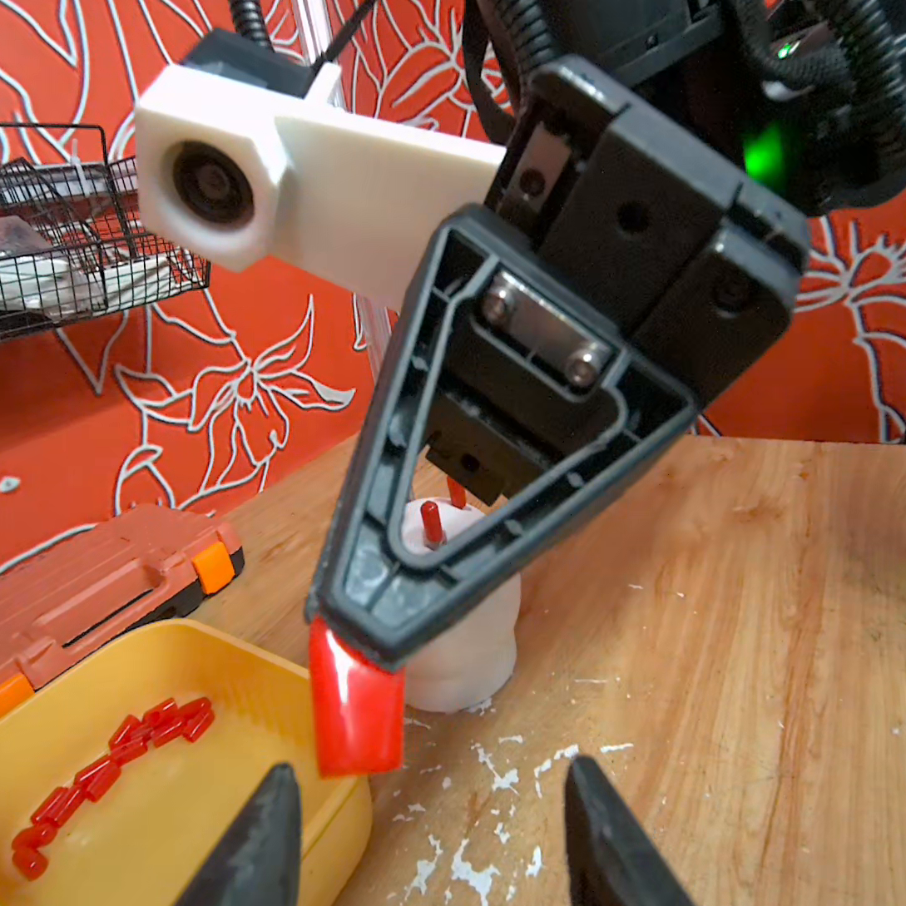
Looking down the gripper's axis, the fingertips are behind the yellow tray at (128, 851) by 137 millimetres.
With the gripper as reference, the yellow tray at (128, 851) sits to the left.
